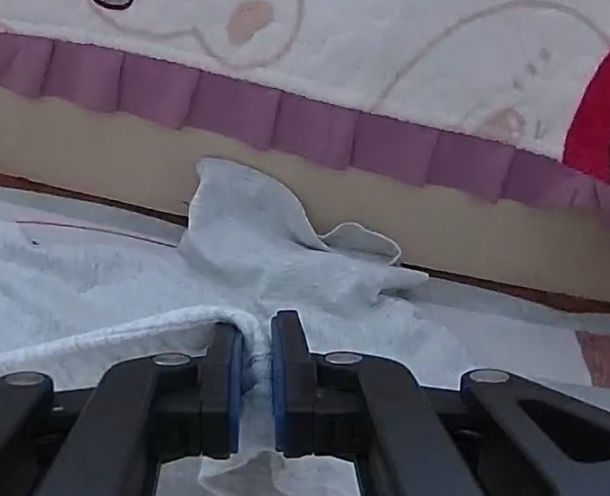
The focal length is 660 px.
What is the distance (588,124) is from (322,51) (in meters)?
0.20

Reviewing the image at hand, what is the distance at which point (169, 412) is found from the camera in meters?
0.09

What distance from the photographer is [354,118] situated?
1.476 feet

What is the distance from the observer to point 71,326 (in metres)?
0.39

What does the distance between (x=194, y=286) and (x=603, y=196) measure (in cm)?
29.9

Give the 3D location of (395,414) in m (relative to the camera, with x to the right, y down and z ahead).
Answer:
(0.012, 0.022, 0.083)

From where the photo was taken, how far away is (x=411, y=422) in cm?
8.0

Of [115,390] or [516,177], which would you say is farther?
[516,177]

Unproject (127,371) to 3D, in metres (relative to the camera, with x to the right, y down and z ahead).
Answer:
(-0.026, 0.019, 0.093)

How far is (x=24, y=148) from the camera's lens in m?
0.49

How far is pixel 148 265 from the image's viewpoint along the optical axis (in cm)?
45.2

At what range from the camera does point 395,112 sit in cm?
44.7

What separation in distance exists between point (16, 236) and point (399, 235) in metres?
0.28

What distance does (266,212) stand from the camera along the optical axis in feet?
1.58

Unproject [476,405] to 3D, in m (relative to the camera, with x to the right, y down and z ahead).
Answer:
(0.024, 0.022, 0.087)

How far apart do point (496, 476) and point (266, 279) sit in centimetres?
37.4

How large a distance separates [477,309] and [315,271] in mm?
131

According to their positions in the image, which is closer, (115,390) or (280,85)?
(115,390)

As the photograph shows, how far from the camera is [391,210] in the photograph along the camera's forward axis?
48.9cm

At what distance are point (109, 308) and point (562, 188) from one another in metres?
0.33
